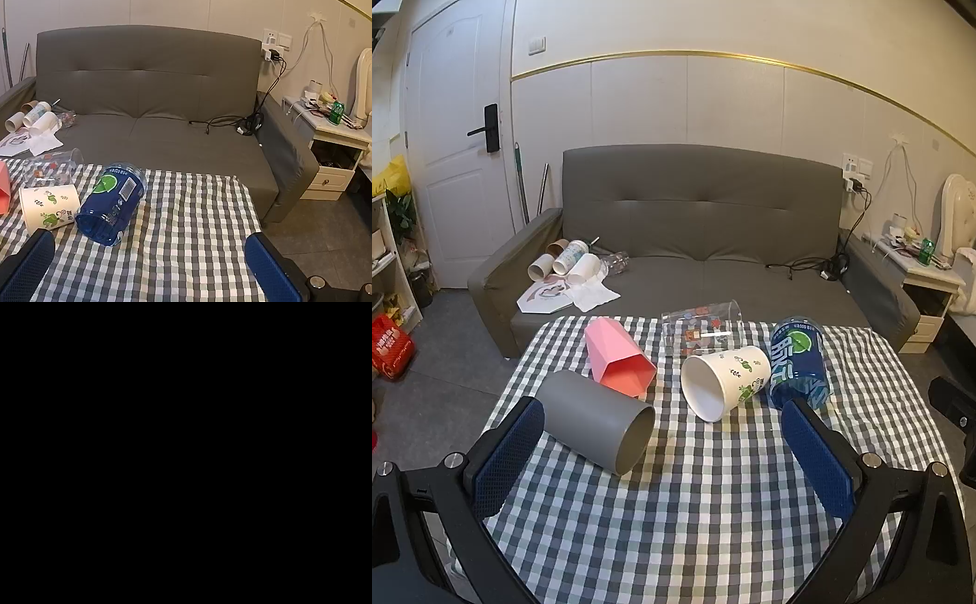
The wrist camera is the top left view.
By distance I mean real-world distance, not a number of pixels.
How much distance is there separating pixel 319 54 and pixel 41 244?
1.464 meters

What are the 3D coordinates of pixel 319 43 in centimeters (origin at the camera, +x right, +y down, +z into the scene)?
(79.7, -62.3, 105.4)

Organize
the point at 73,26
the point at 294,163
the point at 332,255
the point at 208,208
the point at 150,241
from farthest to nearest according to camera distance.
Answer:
the point at 73,26 > the point at 332,255 > the point at 294,163 > the point at 208,208 > the point at 150,241

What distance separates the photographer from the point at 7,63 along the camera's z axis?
90.5 cm

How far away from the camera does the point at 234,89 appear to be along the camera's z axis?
1.072m

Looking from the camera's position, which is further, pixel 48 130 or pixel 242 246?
pixel 48 130

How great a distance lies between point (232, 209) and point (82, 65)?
100.3 cm

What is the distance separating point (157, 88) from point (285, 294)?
3.478 ft

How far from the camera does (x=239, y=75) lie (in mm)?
1052

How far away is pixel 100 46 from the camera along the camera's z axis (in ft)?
3.174

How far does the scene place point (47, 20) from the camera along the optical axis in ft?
3.084

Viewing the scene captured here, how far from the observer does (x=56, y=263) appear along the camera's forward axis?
23.1 cm

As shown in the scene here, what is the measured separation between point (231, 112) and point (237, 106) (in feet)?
0.135

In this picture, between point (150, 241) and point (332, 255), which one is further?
point (332, 255)

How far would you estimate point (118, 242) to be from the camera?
277mm

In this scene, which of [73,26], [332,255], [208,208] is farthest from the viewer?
[73,26]

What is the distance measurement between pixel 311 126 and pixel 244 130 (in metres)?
0.339

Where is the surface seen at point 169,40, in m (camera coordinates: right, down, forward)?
(-0.062, -0.519, 0.981)

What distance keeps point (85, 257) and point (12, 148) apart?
2.576 ft

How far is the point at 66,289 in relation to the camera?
0.206m

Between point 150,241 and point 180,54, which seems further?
point 180,54

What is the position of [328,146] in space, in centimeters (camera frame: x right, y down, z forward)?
(95.6, -4.7, 130.6)

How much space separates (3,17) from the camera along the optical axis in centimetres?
86.6
